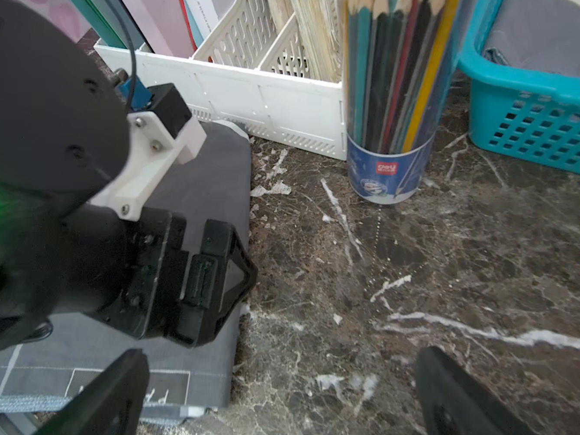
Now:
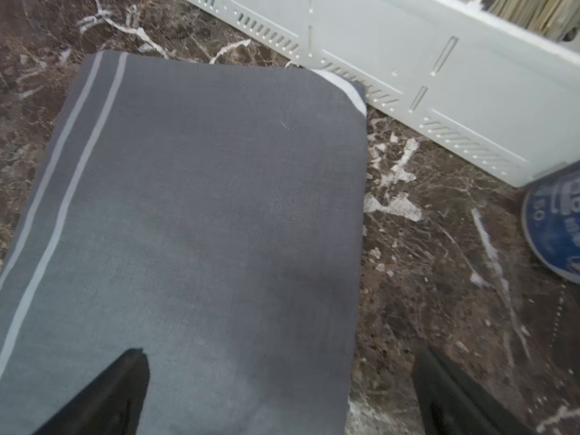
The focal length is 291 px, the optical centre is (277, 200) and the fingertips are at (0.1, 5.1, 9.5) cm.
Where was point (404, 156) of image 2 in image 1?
[279, 160]
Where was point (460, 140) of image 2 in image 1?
[303, 141]
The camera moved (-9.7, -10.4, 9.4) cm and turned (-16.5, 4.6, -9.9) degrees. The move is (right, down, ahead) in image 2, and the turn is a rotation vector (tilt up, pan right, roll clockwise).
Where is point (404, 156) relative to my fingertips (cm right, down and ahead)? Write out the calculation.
In image 1: (279, 160)
Lens distortion: small
Without the rotation = (279, 160) rotated by (16.5, -4.6, 9.9) degrees = (270, 68)
Disparity in x = 270 - 404 = -134 px
Pixels from centre = 270 - 277 = -7 px
Depth = (focal length * move right - pixels from centre * move ahead) / disparity = (291 * (-9.7) - (-7) * 9.4) / (-134) = (-2822.7 - (-65.8)) / (-134) = -2756.9 / (-134) = 20.6 cm
Right of the camera: about 8.9 cm
Down from the camera: about -2.9 cm
Offset = (right, down, depth) - fingertips = (8.9, -2.9, 20.6) - (0.1, 5.1, 9.5) = (8.8, -8.0, 11.1) cm
Is that point where the fingertips would close? no
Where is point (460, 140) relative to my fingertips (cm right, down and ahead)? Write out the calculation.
In image 1: (303, 141)
Lens distortion: small
Without the rotation = (303, 141) rotated by (16.5, -4.6, 9.9) degrees = (300, 51)
Disparity in x = 300 - 460 = -160 px
Pixels from centre = 300 - 277 = 23 px
Depth = (focal length * move right - pixels from centre * move ahead) / disparity = (291 * (-9.7) - 23 * 9.4) / (-160) = (-2822.7 - 216.2) / (-160) = -3038.9 / (-160) = 19.0 cm
Right of the camera: about 12.0 cm
Down from the camera: about -3.6 cm
Offset = (right, down, depth) - fingertips = (12.0, -3.6, 19.0) - (0.1, 5.1, 9.5) = (11.9, -8.7, 9.5) cm
Is that point where the fingertips would close? no
